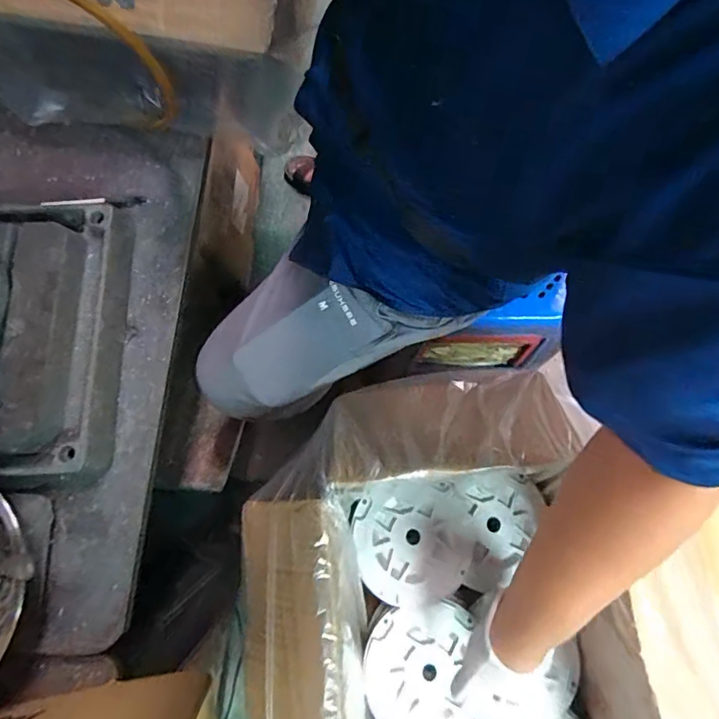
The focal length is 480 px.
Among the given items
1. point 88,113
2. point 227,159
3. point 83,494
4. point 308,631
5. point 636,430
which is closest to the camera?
point 636,430

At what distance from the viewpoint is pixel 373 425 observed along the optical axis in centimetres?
50.1

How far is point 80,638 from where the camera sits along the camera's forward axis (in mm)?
550

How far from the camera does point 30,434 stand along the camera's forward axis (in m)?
0.514

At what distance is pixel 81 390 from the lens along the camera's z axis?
21.79 inches

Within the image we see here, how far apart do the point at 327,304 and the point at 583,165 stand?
1.153ft

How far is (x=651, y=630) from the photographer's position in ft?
1.410

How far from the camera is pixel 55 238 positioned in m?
0.537

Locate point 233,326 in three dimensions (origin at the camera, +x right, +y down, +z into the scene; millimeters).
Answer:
(-146, -45, 574)

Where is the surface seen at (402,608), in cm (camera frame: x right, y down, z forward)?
(5.1, 26.3, 56.3)

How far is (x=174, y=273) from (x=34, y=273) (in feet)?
0.465

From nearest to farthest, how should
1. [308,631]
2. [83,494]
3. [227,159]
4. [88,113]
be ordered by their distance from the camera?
1. [308,631]
2. [83,494]
3. [88,113]
4. [227,159]

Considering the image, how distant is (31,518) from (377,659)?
0.393 metres

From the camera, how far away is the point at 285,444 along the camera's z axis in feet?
3.863

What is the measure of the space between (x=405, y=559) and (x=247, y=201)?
2.631 ft

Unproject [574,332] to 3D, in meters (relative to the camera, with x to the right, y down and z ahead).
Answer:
(0.135, -0.019, 0.291)

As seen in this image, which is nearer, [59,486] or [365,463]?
[365,463]

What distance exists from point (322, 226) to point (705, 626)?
535mm

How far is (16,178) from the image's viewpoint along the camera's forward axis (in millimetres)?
604

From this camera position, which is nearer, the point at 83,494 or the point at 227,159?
the point at 83,494

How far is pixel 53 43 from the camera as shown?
2.005 ft

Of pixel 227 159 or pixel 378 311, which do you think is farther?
pixel 227 159

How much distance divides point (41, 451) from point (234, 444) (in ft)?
1.161
